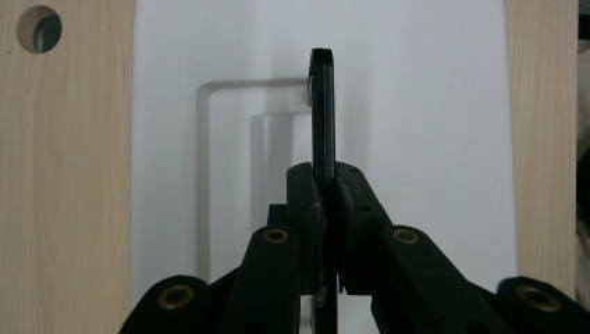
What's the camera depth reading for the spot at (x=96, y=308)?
0.294 meters.
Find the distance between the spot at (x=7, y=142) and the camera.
0.306 meters.
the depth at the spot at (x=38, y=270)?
0.300 meters.
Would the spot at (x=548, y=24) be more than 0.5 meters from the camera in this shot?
No.
